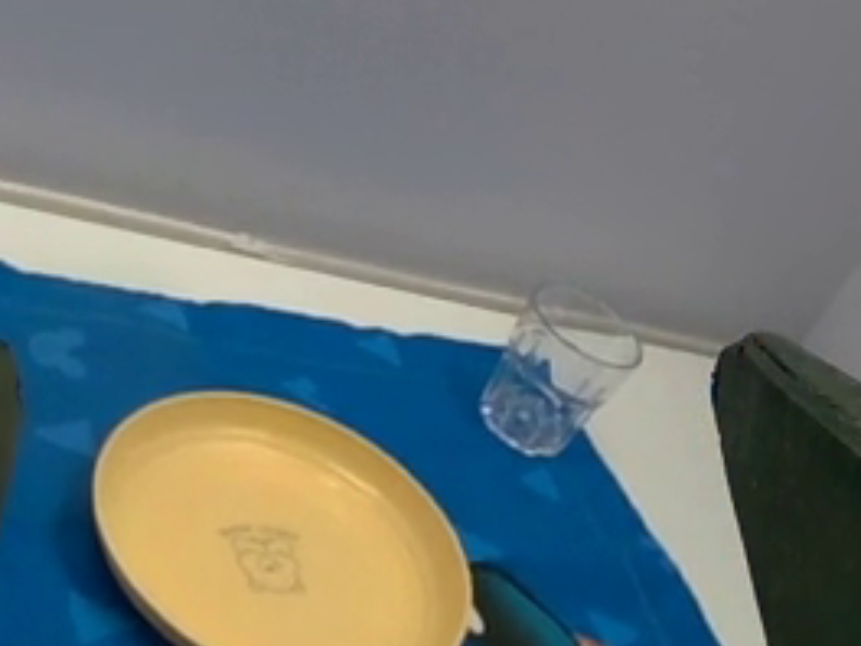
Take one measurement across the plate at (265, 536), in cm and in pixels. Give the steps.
True size ≈ 19.9 cm
Edge pixels: (98, 457), (462, 640)
Size in pixels = sqrt((462 - 98)^2 + (640 - 457)^2) = 407 px
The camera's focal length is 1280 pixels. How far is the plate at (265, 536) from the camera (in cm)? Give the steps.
Depth = focal length * true size / size in pixels = 1280 * 19.9 / 407 = 62.6 cm
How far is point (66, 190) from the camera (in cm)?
83.9
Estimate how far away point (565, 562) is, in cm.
75.6
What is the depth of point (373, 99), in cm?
88.0
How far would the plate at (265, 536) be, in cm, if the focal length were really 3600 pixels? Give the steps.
Depth = focal length * true size / size in pixels = 3600 * 19.9 / 407 = 176.0 cm
